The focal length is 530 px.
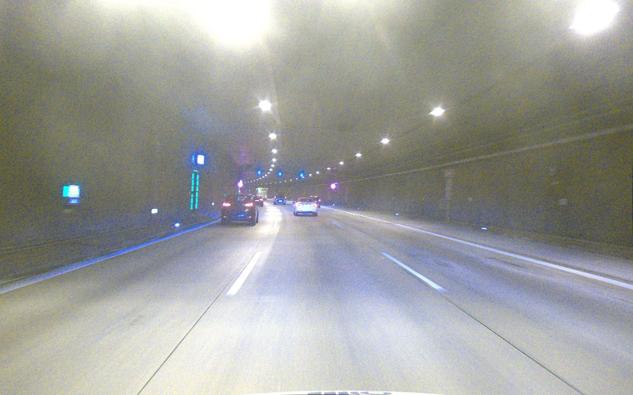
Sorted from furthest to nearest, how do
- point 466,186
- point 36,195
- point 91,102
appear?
point 466,186
point 91,102
point 36,195

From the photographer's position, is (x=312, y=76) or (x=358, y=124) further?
(x=358, y=124)

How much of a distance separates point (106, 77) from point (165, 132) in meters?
8.66

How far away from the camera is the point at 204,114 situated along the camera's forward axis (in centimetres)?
2589

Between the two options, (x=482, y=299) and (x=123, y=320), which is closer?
(x=123, y=320)

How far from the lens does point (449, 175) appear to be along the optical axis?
33.3 metres

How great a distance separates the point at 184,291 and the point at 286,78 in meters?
9.72

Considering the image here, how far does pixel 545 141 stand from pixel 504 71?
7.82 metres

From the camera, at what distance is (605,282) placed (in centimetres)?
999

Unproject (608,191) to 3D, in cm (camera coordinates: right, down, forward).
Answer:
(918, -9, 1705)

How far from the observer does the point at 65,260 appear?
39.1ft

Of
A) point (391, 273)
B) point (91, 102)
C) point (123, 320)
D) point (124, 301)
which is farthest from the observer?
point (91, 102)

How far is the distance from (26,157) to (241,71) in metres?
6.64

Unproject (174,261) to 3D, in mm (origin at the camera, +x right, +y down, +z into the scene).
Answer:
(-3430, 1504, 12441)

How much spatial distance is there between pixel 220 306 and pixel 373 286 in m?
3.01

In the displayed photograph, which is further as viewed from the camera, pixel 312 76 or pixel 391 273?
pixel 312 76

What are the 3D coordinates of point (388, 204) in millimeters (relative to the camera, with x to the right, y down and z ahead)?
(6601, 927, 52315)

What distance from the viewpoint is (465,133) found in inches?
1101

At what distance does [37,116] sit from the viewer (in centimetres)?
1254

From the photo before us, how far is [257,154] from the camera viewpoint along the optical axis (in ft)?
161

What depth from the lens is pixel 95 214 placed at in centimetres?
1639

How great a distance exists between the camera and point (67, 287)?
8.83 meters

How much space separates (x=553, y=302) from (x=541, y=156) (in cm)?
1509
